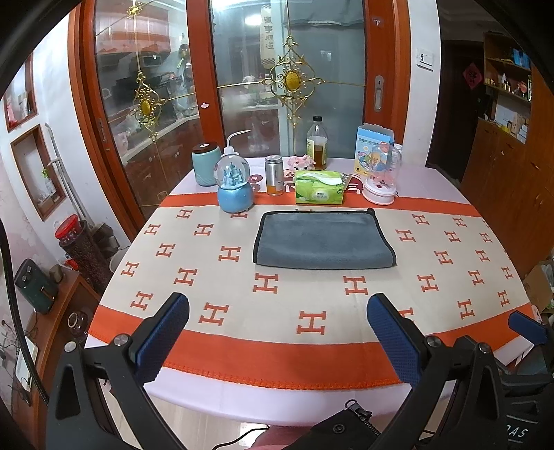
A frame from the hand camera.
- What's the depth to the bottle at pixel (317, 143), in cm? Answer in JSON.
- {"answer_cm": 68.7}
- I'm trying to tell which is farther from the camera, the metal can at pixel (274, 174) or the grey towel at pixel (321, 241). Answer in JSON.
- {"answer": "metal can"}
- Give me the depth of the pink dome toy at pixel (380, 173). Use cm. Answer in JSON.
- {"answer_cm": 53.5}
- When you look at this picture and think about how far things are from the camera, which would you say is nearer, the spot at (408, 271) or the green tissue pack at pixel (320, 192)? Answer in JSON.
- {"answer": "spot at (408, 271)"}
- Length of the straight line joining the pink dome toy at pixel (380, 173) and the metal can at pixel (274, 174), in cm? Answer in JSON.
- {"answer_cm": 30.6}
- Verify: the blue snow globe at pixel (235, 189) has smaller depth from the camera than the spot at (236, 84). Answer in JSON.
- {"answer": true}
